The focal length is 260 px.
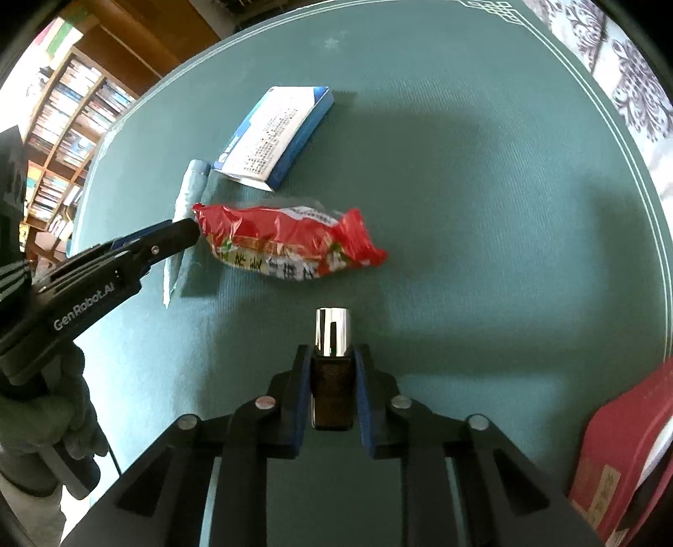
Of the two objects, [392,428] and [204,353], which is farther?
[204,353]

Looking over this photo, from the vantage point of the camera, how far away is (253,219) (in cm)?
13.3

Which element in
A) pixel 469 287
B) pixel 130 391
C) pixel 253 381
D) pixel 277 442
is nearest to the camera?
pixel 277 442

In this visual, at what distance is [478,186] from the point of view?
127 millimetres

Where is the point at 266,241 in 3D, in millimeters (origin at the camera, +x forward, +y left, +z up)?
(130, 34, 23)

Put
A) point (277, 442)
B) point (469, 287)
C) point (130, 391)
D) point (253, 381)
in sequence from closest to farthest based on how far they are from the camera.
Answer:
point (277, 442), point (469, 287), point (253, 381), point (130, 391)

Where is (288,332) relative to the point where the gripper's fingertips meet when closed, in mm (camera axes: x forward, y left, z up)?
(17, 26, 10)

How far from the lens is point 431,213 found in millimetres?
133

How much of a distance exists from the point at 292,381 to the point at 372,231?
9.2 centimetres

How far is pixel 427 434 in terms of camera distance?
0.060 m

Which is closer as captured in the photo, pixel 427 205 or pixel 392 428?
pixel 392 428

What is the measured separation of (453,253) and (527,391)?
3.55 inches

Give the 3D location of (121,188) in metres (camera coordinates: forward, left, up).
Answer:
(0.236, 0.275, 0.127)

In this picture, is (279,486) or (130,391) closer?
(279,486)

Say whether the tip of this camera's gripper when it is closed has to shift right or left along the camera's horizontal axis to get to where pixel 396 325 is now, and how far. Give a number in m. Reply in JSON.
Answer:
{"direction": "right", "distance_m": 0.032}

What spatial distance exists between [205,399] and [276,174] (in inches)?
6.36

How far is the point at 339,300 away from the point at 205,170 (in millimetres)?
137

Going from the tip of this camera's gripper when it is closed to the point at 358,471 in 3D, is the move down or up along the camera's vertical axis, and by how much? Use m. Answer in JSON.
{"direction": "down", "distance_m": 0.073}

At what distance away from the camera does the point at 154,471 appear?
44 millimetres

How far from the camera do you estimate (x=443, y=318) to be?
0.125 m

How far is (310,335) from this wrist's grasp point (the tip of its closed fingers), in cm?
2.0

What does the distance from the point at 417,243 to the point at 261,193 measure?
0.350 ft

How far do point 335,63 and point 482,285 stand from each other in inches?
8.63

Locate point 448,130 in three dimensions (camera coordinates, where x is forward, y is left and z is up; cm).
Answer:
(13.6, -7.6, 10.2)

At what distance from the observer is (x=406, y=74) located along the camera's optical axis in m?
0.149

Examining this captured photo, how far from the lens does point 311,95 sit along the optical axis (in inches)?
5.82

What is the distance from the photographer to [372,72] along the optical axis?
6.20 inches
